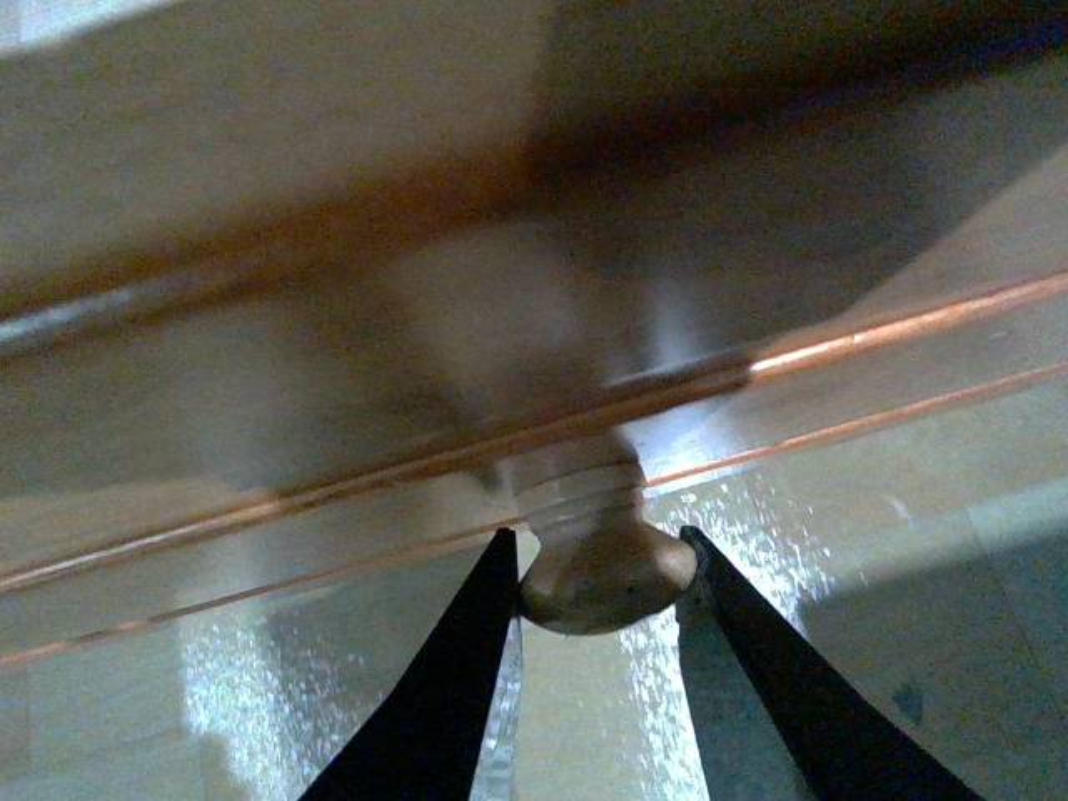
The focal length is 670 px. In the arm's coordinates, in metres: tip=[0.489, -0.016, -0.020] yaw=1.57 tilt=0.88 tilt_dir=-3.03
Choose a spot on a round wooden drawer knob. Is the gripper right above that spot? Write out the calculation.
Round wooden drawer knob: pixel (604, 579)
Spot straight below the gripper: (591, 550)
Offset right in the image: about 0.002 m
Offset up in the image: about -0.006 m
Image right, in the arm's axes = (cos(yaw), sin(yaw)) = (cos(1.57), sin(1.57)) = (0.001, 1.000)
Image up, in the arm's axes = (-sin(yaw), cos(yaw)) = (-1.000, 0.001)
Move = offset right * image right + offset up * image up = 0.002 * (0.001, 1.000) + (-0.006) * (-1.000, 0.001) = (0.006, 0.002) m
Target = tip + move = (0.489, -0.016) + (0.006, 0.002) = (0.495, -0.014) m
Length of the move = sqrt(0.006^2 + 0.002^2) = 0.006 m
Lined up (within 0.02 m)? 0.006 < 0.02, so yes
